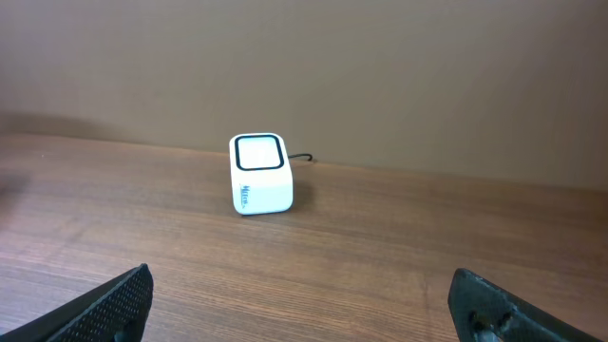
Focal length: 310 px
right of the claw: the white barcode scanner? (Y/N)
N.
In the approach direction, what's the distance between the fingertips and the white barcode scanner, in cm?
About 35.3 cm.
